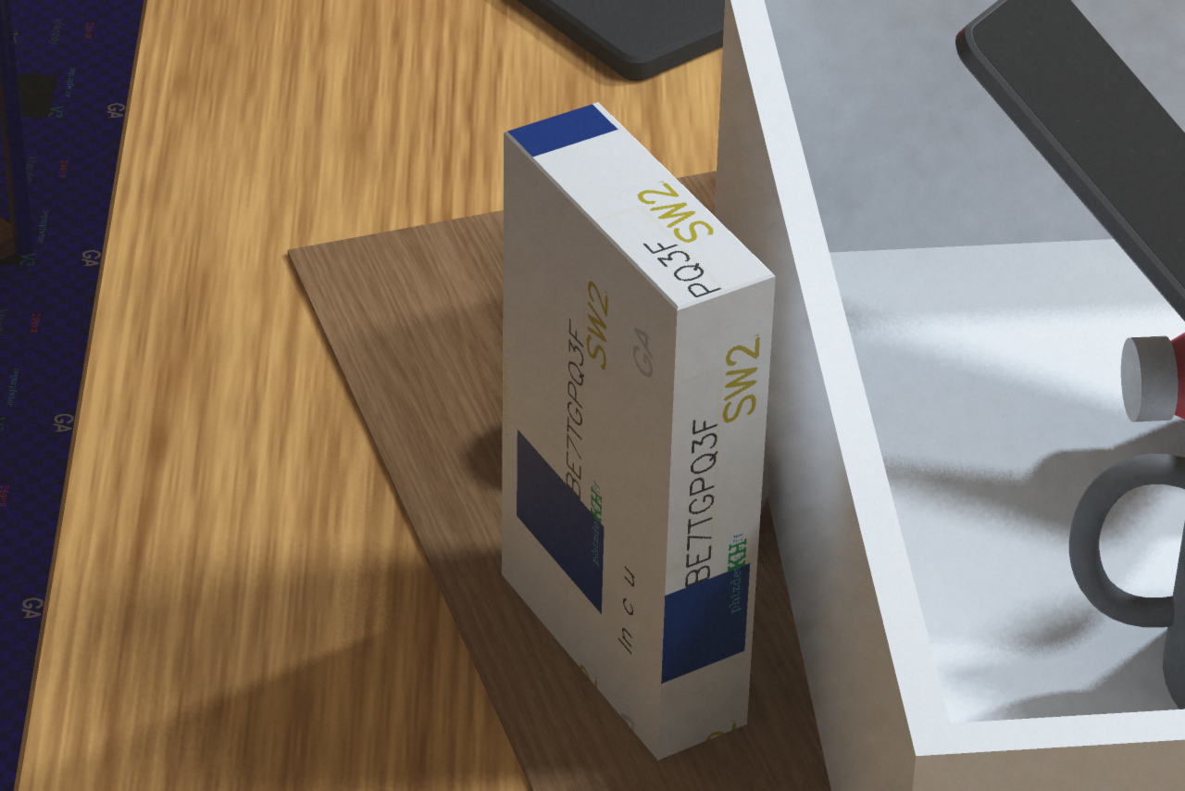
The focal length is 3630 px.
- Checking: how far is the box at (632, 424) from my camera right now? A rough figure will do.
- 112 centimeters
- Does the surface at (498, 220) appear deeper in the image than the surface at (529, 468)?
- yes
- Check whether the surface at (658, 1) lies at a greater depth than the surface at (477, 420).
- yes
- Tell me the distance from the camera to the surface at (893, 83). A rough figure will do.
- 135 centimeters
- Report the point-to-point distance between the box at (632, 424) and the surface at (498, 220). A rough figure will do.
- 31 centimeters
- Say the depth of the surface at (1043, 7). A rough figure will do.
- 126 centimeters
